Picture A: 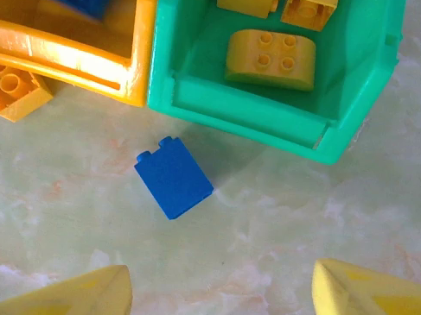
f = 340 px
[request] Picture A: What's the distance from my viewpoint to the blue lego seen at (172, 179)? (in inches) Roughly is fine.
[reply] Estimated at 8 inches.
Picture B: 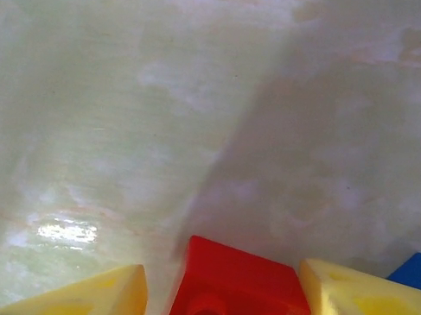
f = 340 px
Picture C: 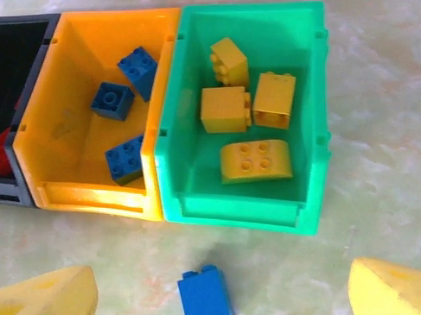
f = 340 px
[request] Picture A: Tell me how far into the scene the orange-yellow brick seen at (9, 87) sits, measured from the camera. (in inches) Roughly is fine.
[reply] About 9 inches.
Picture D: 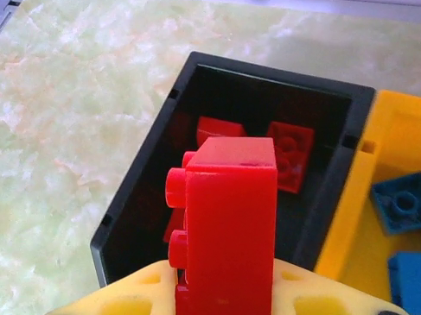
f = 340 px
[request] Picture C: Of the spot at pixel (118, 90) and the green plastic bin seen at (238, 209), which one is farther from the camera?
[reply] It's the spot at pixel (118, 90).
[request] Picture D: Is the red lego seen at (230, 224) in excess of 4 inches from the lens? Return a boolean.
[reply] false
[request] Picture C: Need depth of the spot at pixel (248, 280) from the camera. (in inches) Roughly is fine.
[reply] Roughly 11 inches from the viewpoint.
